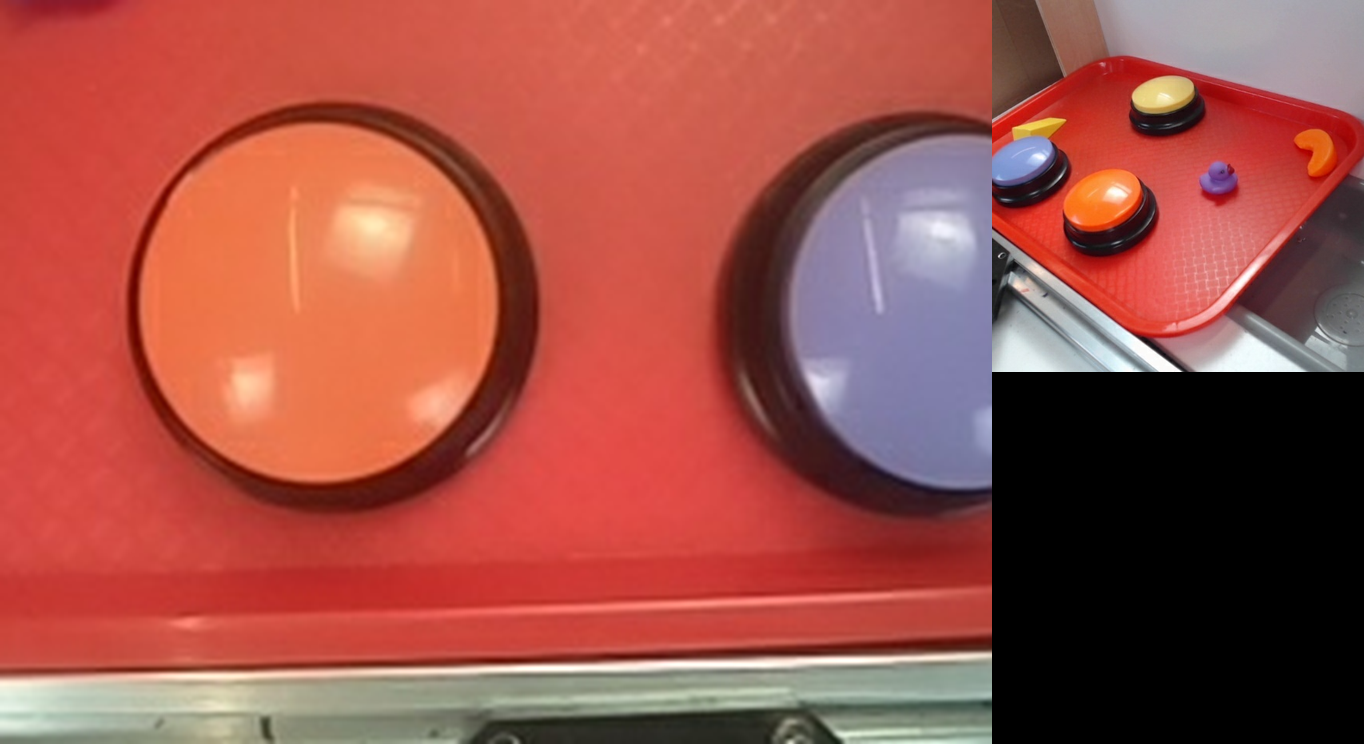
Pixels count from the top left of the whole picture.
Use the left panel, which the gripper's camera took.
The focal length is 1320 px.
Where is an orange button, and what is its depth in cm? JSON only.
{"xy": [328, 296], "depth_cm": 25.1}
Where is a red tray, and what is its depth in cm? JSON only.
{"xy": [647, 567], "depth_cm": 28.4}
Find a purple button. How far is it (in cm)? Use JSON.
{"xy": [934, 304], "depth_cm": 25.7}
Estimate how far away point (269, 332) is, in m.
0.251
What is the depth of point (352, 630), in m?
0.275
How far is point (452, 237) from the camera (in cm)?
25.3
